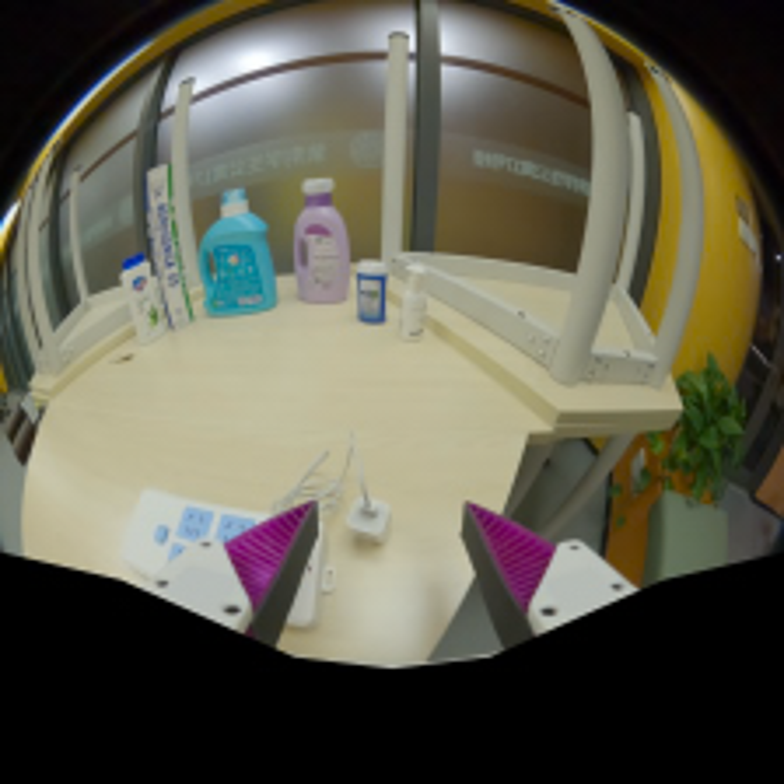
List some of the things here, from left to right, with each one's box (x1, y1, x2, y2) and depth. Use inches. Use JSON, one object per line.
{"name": "white power strip", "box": [122, 490, 332, 626], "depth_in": 7.7}
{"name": "toothpaste box", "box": [147, 164, 192, 329], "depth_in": 18.8}
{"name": "blue detergent bottle", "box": [200, 189, 276, 315], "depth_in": 21.1}
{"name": "purple detergent bottle", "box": [294, 178, 350, 304], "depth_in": 21.2}
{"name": "white power plug", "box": [346, 448, 392, 542], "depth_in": 9.5}
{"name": "blue plastic jar", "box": [357, 259, 388, 322], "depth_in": 19.9}
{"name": "white pump bottle", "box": [399, 266, 427, 343], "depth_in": 18.5}

